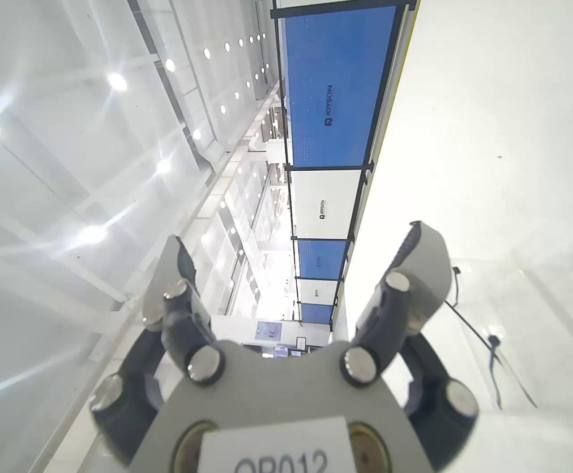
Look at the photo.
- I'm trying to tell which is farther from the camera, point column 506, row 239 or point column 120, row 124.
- Point column 120, row 124.
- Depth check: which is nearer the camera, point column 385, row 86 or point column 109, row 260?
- Point column 385, row 86.
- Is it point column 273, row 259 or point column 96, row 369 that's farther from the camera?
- Point column 273, row 259.
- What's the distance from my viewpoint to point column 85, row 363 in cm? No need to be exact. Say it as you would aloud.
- Three hundred fifty-four centimetres.
